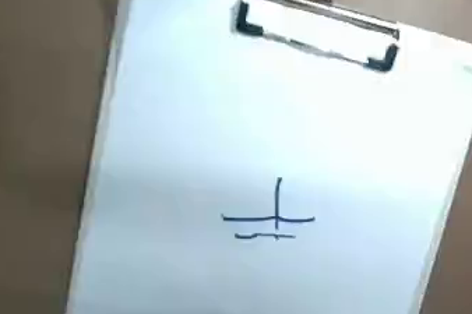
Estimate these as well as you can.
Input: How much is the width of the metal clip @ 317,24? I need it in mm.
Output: 27 millimeters
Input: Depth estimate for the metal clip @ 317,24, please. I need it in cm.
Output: 30.8 centimeters
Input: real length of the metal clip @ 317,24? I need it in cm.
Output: 9.5 centimeters
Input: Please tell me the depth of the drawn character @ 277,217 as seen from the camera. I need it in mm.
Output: 332 millimeters
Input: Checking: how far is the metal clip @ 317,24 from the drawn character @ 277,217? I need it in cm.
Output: 11.4 centimeters
